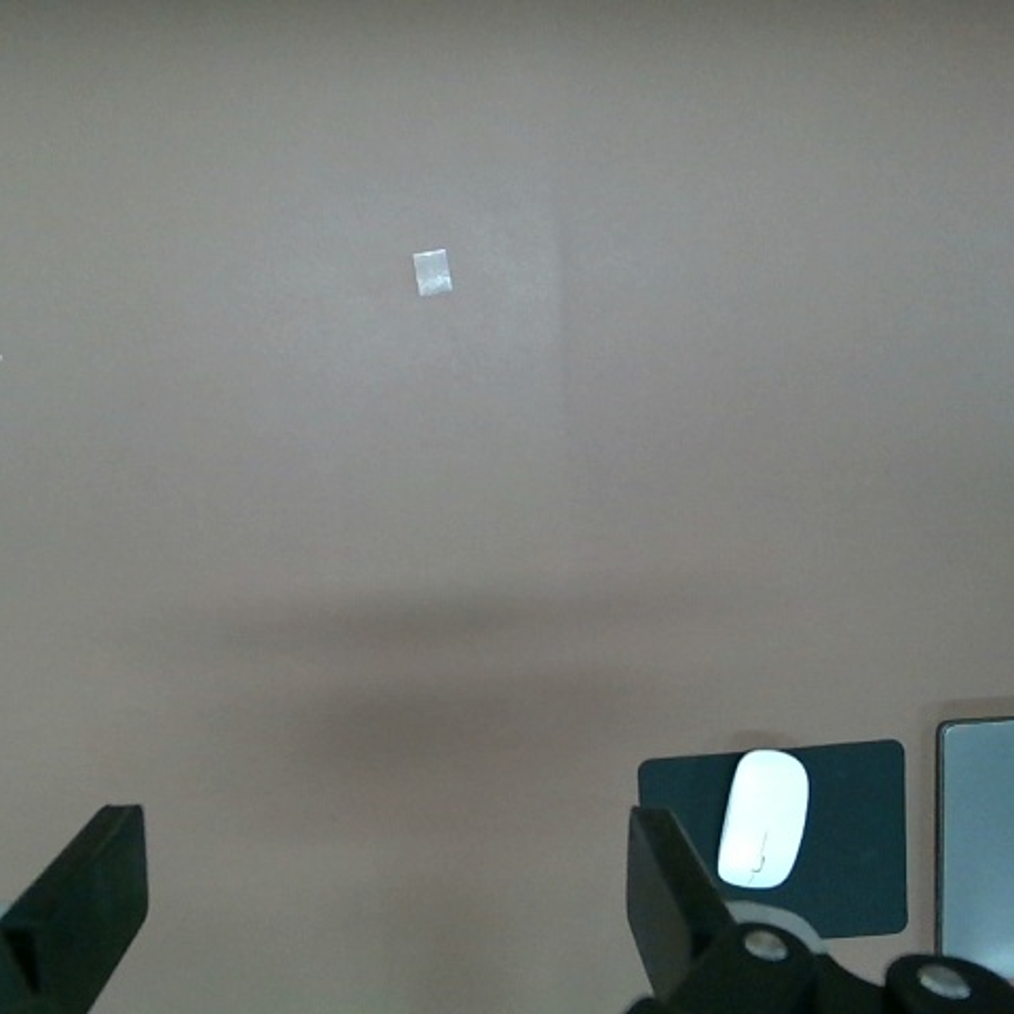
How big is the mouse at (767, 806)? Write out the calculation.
True span ≈ 11.4 cm
Opposite edges: (751, 889), (779, 750)
Span in pixels = √((779 − 751)² + (889 − 750)²) = 142 px
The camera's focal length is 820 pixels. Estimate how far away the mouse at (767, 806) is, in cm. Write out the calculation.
Distance from the camera = focal length × true span / span in pixels = 820 × 11.4 / 142 = 65.8 cm
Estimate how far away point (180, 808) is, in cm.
65.0
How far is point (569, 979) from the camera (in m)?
0.66
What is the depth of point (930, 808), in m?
0.64
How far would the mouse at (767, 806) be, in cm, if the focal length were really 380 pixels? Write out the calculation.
Distance from the camera = focal length × true span / span in pixels = 380 × 11.4 / 142 = 30.5 cm
